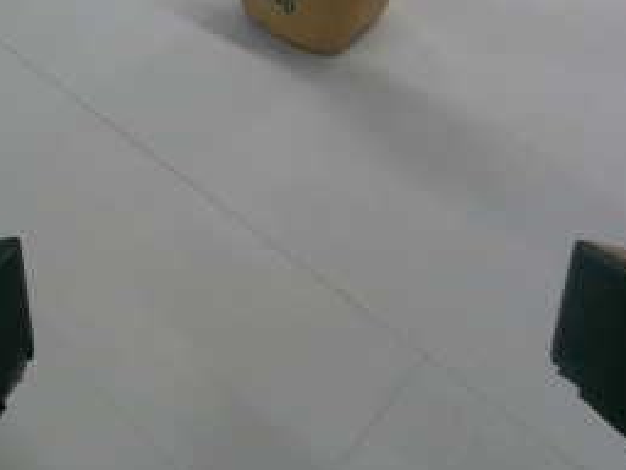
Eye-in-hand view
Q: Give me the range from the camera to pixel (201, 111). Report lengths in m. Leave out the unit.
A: 0.273
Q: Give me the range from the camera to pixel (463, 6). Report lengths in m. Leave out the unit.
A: 0.324
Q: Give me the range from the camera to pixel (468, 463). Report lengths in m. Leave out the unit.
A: 0.190
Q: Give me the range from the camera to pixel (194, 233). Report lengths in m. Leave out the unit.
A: 0.234
